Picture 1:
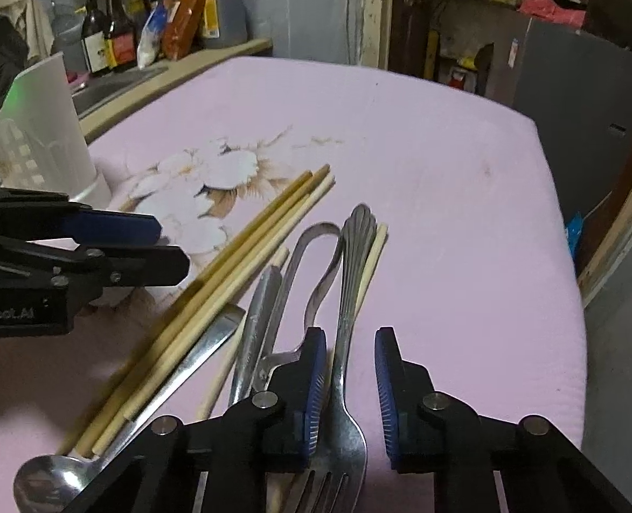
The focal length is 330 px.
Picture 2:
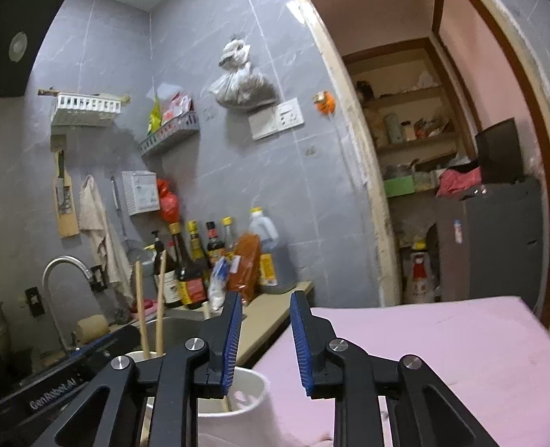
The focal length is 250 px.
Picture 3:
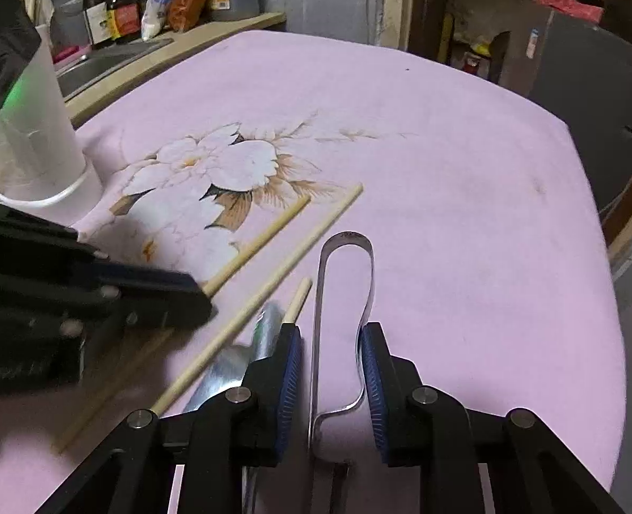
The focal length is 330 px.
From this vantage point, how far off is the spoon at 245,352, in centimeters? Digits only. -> 13
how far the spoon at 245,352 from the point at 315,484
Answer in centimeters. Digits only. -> 6
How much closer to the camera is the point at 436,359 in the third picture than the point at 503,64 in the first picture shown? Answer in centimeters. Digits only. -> 76
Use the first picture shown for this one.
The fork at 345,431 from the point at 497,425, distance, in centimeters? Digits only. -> 6
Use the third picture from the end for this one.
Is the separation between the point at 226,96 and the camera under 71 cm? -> yep
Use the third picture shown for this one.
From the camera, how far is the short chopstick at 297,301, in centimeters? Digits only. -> 14
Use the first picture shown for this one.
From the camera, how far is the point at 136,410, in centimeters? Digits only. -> 12
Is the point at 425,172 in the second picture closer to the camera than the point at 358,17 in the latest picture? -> nope
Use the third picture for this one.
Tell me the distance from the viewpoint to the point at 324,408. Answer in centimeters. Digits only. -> 11
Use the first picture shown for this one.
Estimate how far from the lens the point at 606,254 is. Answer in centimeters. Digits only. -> 63
